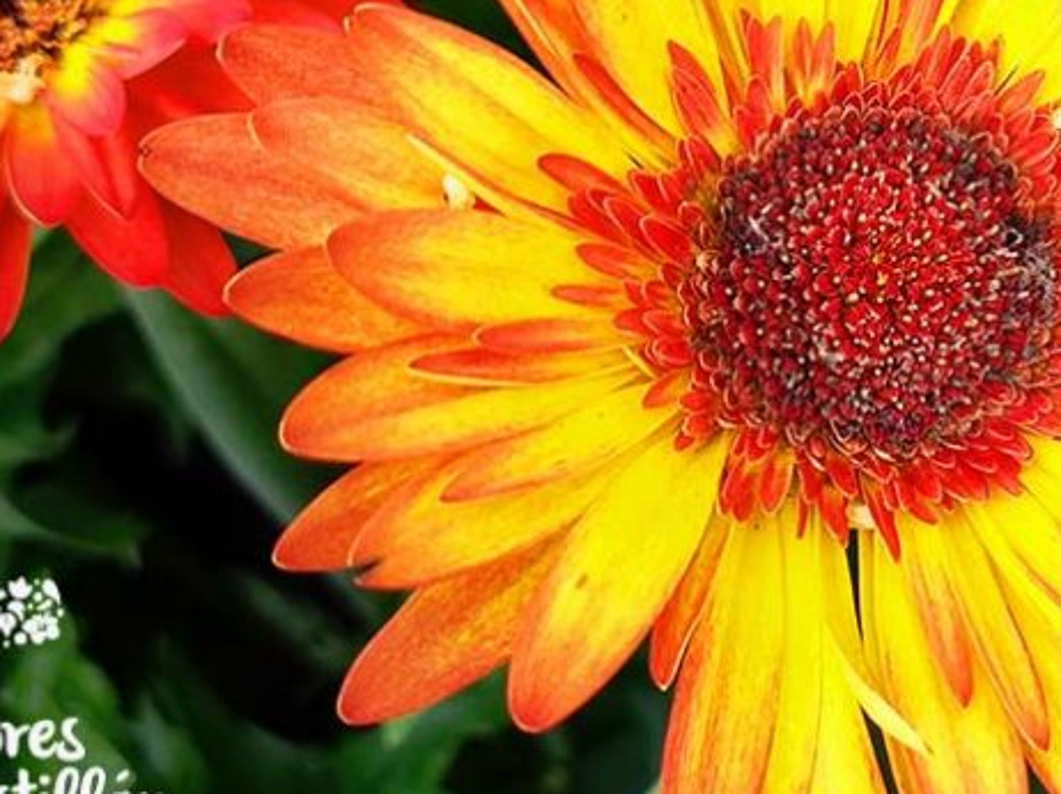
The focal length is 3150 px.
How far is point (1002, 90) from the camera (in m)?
0.24
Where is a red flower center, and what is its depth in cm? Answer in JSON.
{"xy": [876, 276], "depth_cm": 24.4}
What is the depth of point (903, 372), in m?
0.24
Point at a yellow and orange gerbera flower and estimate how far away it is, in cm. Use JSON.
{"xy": [876, 283], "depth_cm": 24.4}
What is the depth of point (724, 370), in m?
0.24
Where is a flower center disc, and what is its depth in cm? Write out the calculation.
Position in the image: (873, 283)
Edge pixels: (694, 322), (1048, 242)
Size in pixels = √((1048 − 694)² + (322 − 242)²) = 363 px
True size ≈ 2.8 cm
Depth = focal length × true size / size in pixels = 3150 × 2.8 / 363 = 24.3 cm
